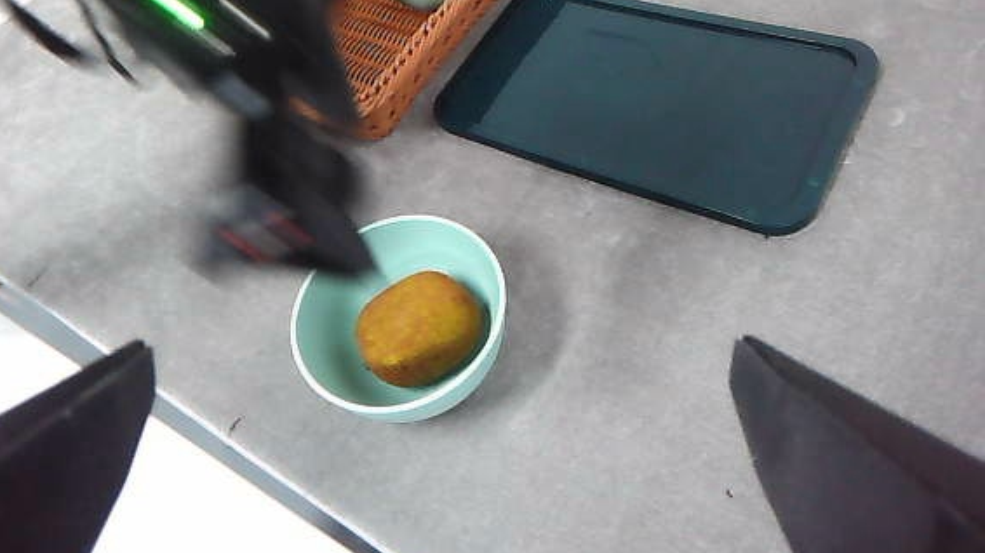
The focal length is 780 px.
[request] The flat black tray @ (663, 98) or the bowl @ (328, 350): which one is nearer the fingertips?
[reply] the bowl
